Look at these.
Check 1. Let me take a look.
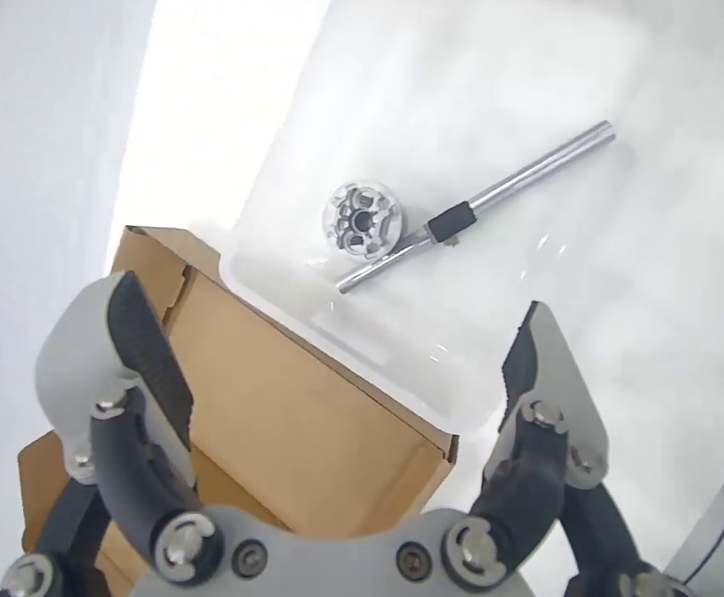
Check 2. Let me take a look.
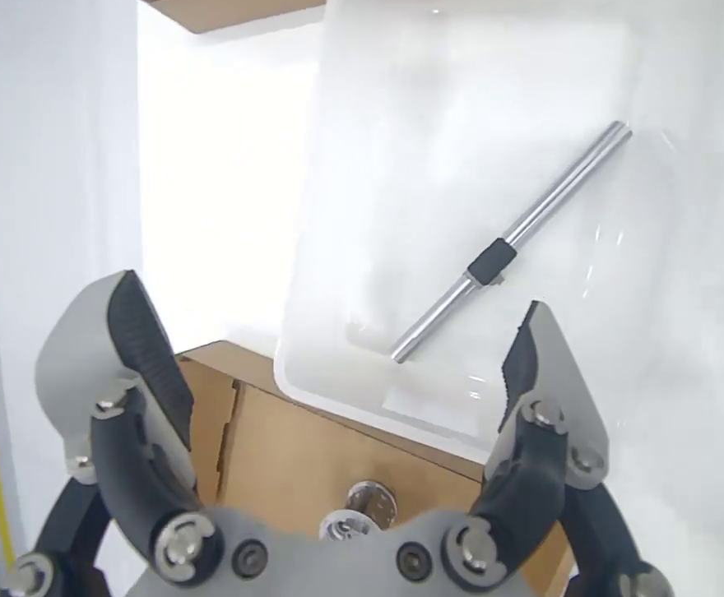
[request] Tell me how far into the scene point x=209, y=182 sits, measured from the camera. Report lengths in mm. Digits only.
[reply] 354
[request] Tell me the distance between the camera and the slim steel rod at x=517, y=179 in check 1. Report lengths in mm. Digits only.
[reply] 289
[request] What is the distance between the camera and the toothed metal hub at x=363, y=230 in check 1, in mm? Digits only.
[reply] 276
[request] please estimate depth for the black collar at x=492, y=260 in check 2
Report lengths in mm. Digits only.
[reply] 283
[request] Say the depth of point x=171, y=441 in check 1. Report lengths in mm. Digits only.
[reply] 88
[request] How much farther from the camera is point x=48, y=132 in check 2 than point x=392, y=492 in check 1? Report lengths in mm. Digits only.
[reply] 775
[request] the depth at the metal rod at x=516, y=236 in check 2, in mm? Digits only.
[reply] 292
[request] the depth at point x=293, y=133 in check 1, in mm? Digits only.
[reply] 270
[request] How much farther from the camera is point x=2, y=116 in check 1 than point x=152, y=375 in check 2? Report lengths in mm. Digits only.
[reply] 1115
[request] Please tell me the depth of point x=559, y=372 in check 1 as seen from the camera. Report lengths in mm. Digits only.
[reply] 102
